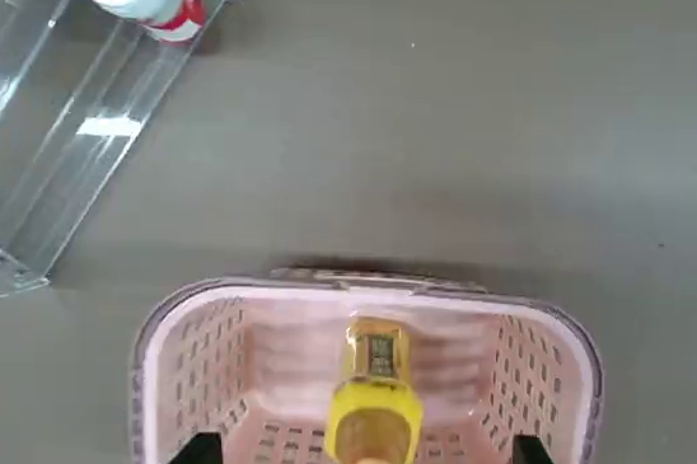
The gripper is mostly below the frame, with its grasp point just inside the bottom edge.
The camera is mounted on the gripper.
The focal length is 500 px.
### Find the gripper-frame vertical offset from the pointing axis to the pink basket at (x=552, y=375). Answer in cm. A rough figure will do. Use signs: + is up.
-4

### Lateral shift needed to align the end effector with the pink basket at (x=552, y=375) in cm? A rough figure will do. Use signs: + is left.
-12

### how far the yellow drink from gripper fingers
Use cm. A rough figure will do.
16

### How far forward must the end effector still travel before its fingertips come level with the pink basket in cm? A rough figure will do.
20

